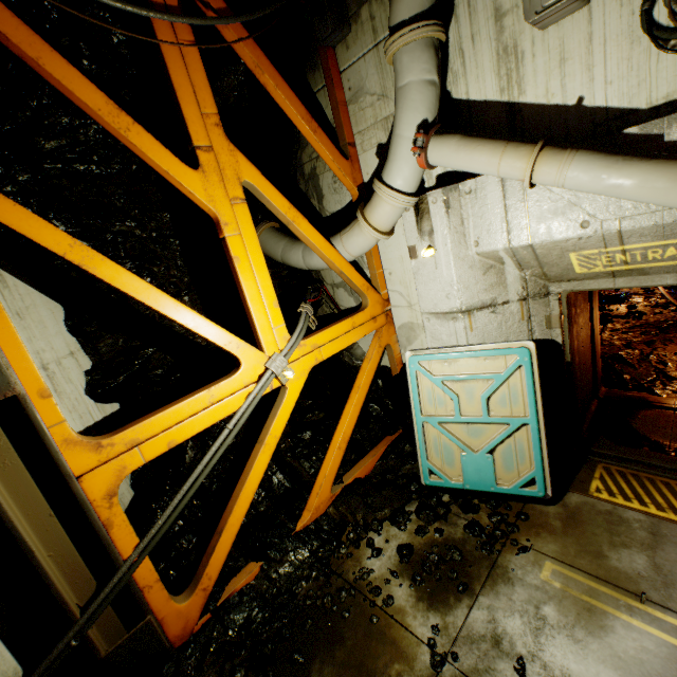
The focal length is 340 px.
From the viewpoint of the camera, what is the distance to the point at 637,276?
12.0 feet

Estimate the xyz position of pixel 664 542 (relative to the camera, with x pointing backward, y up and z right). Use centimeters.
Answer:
(-353, -213, 341)

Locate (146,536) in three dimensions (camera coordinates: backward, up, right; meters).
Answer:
(-3.28, -1.92, -1.86)

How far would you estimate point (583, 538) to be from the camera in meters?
3.78

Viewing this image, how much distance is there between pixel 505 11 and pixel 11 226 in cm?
491

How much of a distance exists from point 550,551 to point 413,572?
1533 millimetres

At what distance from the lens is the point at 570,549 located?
12.2 ft

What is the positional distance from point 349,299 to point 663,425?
5.18 m

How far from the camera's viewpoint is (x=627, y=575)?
10.9 feet

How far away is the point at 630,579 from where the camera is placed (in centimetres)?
330

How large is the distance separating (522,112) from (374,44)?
219 centimetres

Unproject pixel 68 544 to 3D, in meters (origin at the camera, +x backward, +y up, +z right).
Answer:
(-3.03, -1.84, -2.42)

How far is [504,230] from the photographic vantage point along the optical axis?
12.7ft

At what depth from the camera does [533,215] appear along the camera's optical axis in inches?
143

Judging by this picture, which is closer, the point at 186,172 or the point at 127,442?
the point at 127,442

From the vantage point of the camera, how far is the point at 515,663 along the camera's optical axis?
9.62 feet

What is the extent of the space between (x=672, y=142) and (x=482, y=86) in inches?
75.5

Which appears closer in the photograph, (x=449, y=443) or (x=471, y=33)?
(x=471, y=33)

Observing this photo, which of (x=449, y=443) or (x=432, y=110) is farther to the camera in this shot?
(x=449, y=443)

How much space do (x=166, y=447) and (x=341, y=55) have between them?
5562mm

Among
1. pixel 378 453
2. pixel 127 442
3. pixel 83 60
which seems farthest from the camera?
pixel 378 453

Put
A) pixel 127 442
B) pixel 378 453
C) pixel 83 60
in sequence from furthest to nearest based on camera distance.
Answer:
pixel 378 453 > pixel 83 60 > pixel 127 442

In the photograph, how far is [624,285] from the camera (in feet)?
12.3
